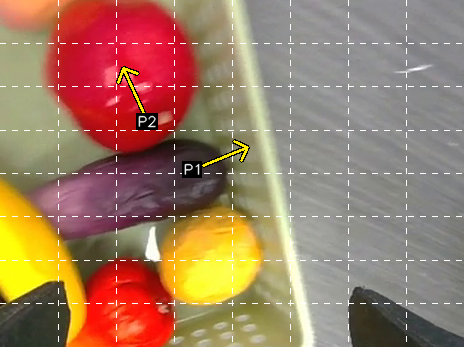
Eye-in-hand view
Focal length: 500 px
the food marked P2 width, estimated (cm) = 7.5
